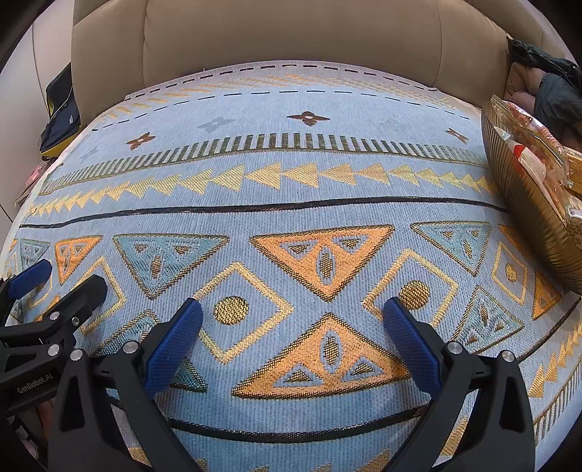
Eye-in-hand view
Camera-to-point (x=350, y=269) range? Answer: 12.0 centimeters.
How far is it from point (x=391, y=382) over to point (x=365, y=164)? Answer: 16.0 centimeters.
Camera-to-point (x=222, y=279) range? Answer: 11.7 centimeters.
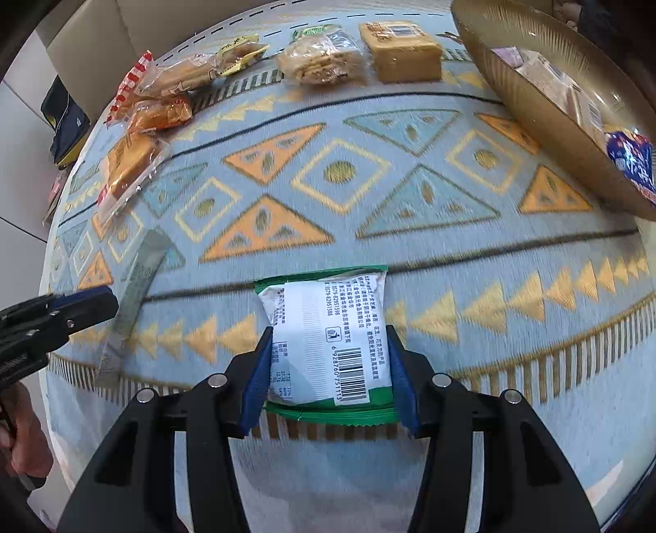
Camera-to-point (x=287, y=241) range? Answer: 14.4 centimeters.
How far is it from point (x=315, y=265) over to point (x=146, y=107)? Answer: 24.3 centimeters.
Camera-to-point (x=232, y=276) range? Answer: 14.4 centimeters.
